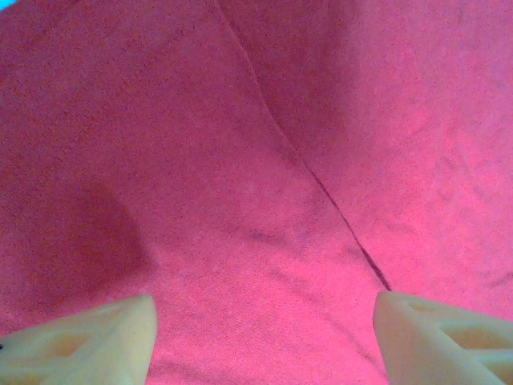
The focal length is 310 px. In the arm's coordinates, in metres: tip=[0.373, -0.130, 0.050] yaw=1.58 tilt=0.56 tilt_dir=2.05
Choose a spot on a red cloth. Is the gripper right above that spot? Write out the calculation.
Red cloth: at (171, 128)
Going straight down, the gripper lands at: (222, 265)
Gap right in the picture: about -0.017 m
Gap up in the picture: about 0.053 m
Picture right, in the arm's axes = (cos(yaw), sin(yaw)) = (cos(1.58), sin(1.58)) = (-0.009, 1.000)
Picture up, in the arm's axes = (-sin(yaw), cos(yaw)) = (-1.000, -0.009)
Move = gap right * picture right + gap up * picture up = -0.017 * (-0.009, 1.000) + 0.053 * (-1.000, -0.009) = (-0.053, -0.017) m
New position = tip + move = (0.373, -0.130) + (-0.053, -0.017) = (0.320, -0.147) m
Distance to move = sqrt((-0.053)^2 + (-0.017)^2) = 0.056 m
Lined up (within 0.02 m)? 0.056 >= 0.02, so no
